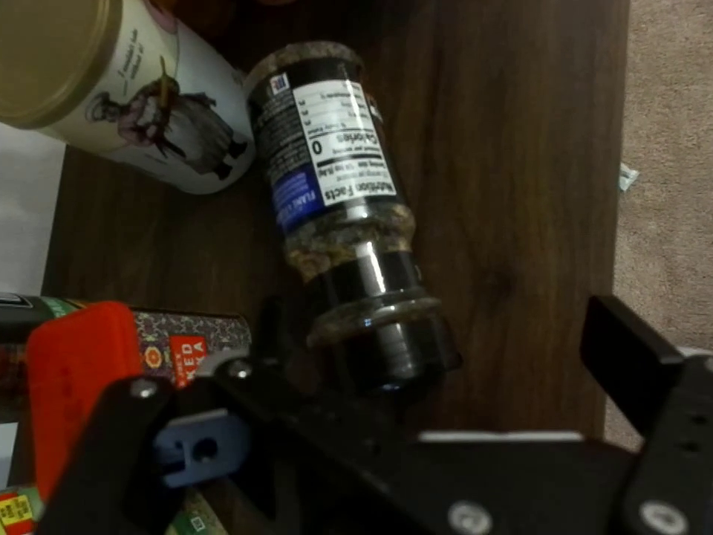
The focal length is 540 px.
farther item, the red-lidded tin at pixel <82, 372> vs the spot at <235, 438>:
red-lidded tin at pixel <82, 372>
distance from camera to the spot at <315, 163> (cm):
19.2
depth reading for the gold-lidded can at pixel <141, 96> (cm):
19.4
the spot at <101, 510> camera distance (cm):
7.8
the spot at <575, 252> distance from lens (cm):
20.5
camera depth of the spot at <416, 117> (cm):
23.7
